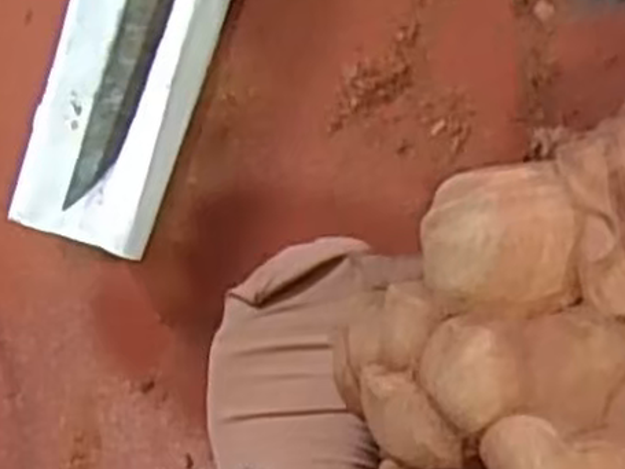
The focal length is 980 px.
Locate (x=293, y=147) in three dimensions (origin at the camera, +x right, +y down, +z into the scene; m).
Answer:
(-0.010, -0.042, 0.478)

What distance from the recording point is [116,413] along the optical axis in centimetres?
49.3

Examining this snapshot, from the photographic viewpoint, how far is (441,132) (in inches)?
18.59

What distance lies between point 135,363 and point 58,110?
13.1cm

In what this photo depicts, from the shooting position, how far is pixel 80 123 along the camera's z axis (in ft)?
1.560

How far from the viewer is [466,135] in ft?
1.548

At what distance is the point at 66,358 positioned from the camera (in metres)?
0.496

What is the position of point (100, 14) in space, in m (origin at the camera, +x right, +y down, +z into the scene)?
(-0.104, -0.107, 0.470)

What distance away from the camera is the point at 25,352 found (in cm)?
49.7

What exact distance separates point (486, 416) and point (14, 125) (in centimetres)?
31.9

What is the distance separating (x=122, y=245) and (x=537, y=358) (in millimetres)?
234

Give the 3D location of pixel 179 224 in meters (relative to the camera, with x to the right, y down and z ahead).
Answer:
(-0.067, -0.005, 0.483)

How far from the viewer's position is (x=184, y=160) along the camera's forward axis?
0.483 metres

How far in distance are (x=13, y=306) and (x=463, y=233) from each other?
0.297m

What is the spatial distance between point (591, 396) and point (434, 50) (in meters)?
0.250

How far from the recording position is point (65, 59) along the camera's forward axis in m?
0.468

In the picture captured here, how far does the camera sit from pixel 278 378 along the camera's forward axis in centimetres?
45.9
